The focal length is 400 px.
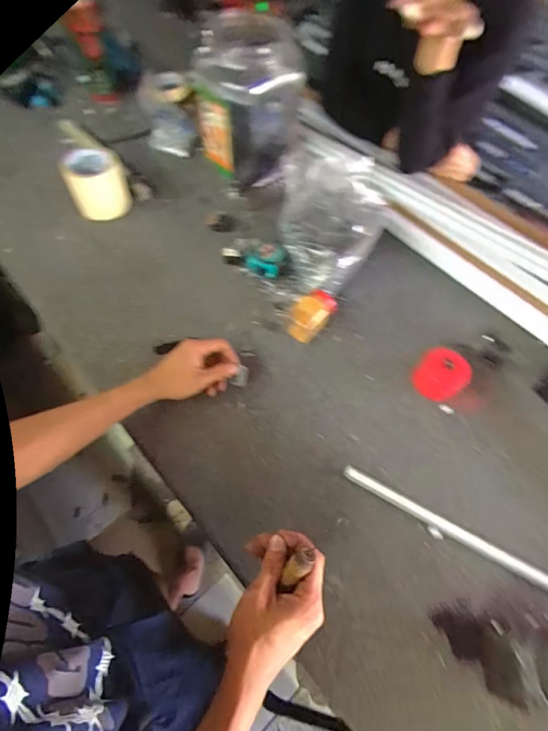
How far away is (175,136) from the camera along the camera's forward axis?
1.00m

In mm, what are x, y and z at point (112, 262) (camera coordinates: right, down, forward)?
(-326, -208, 819)

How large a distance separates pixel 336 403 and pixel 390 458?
0.12m

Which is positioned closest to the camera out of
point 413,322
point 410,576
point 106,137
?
point 410,576

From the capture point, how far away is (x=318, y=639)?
482 millimetres

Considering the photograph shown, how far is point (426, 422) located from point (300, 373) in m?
0.21

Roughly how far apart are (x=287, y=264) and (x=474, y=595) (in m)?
0.58

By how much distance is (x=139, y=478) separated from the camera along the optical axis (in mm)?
1765

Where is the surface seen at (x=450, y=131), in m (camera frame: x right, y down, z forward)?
(0.374, -0.496, 0.857)

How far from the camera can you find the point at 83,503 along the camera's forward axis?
1703 mm

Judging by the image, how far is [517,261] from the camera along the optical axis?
0.75m

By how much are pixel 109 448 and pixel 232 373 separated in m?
1.42

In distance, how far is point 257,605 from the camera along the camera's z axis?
37.1cm

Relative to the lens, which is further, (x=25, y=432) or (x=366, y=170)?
(x=366, y=170)

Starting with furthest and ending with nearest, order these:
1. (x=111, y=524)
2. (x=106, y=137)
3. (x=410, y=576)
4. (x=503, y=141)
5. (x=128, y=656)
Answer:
(x=111, y=524) > (x=503, y=141) > (x=106, y=137) > (x=410, y=576) > (x=128, y=656)

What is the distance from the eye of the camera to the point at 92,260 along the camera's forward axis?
2.706 ft

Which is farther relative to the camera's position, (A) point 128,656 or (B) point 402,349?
(B) point 402,349

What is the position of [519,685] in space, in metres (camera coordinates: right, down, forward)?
(0.241, 0.315, 0.397)

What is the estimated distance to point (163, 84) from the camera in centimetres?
114.3

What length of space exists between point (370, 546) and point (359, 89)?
40.50 inches

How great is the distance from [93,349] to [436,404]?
56.8cm

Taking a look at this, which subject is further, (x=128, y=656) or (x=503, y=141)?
(x=503, y=141)

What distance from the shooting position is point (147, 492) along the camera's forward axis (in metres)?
1.74
